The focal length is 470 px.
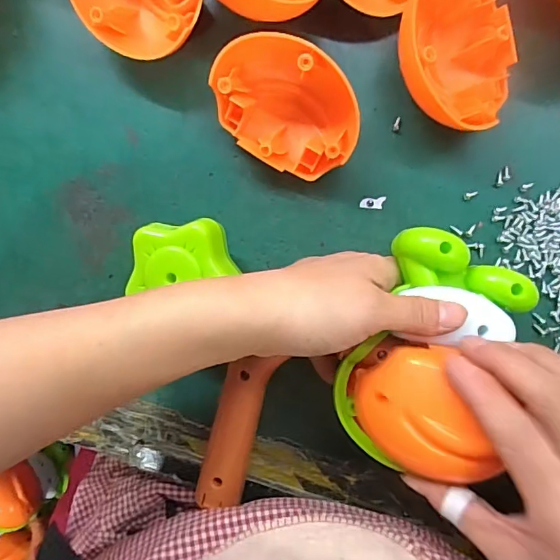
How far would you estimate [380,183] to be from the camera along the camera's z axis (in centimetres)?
30.8

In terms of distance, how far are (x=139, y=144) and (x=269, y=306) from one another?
17.1 centimetres

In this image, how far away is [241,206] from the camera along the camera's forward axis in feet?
1.031

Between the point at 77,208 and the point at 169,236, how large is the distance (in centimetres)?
9.4

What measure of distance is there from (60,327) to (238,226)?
0.141 meters

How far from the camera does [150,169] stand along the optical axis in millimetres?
316

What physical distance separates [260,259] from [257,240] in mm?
13

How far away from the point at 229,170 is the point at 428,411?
0.636 feet

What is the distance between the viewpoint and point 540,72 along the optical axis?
302 millimetres

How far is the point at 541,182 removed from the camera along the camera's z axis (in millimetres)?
299

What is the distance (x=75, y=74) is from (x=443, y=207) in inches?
10.18

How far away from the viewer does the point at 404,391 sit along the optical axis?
0.226 meters

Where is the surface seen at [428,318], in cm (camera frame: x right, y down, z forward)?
(7.4, 1.9, 23.3)

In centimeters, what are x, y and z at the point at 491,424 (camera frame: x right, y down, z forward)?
(9.1, 6.2, 20.1)

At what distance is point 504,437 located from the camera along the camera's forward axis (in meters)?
0.198

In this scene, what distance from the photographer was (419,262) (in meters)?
0.260

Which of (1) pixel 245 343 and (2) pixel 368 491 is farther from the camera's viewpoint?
(2) pixel 368 491

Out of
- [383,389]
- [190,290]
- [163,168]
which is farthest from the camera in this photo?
[163,168]

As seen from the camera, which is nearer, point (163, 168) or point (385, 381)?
point (385, 381)

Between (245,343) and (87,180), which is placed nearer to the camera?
(245,343)

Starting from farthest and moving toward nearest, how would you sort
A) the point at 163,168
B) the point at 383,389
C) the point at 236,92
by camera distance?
the point at 163,168
the point at 236,92
the point at 383,389

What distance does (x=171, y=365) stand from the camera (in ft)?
0.694

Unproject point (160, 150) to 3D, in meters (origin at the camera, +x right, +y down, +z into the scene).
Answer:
(-0.080, -0.087, 0.316)
